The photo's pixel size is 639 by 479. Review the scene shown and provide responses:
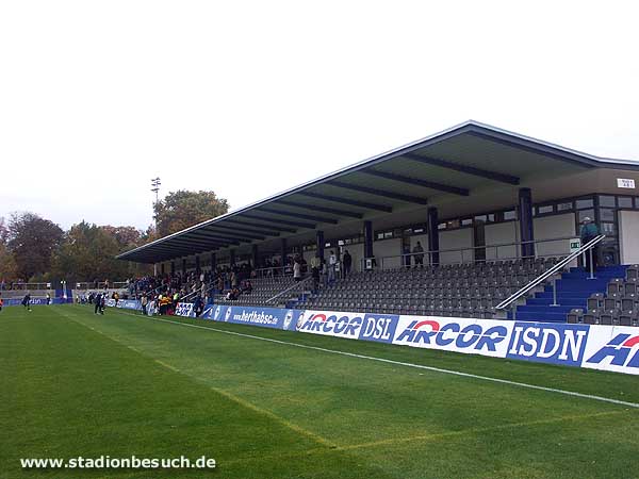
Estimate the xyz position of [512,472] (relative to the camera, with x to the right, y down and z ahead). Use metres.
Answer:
(1.83, 2.21, 5.65)

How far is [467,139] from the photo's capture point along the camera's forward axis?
1650 cm

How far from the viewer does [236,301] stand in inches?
1449

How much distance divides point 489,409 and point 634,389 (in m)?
3.12

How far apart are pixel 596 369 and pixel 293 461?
8.26m

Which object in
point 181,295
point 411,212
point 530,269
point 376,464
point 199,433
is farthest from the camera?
point 181,295

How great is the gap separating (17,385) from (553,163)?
607 inches

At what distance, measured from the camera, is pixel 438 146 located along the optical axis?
17266 millimetres

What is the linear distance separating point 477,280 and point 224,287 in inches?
1096

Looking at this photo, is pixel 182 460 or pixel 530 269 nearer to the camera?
pixel 182 460

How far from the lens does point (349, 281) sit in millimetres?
29562

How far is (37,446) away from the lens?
6.66 m

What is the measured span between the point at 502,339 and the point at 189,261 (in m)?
56.1

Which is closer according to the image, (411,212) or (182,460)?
(182,460)

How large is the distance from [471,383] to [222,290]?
115 ft

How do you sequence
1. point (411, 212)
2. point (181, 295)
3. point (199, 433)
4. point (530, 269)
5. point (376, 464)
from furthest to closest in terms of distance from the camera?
point (181, 295), point (411, 212), point (530, 269), point (199, 433), point (376, 464)

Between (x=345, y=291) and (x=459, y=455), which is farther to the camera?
(x=345, y=291)

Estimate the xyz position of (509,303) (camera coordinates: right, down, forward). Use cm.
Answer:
(560, 190, 1753)

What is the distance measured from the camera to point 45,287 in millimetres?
79000

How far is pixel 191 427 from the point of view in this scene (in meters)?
7.45

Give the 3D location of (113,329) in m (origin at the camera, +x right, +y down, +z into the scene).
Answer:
(-9.10, 3.97, 26.28)

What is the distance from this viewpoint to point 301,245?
145ft

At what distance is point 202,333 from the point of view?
2291 centimetres
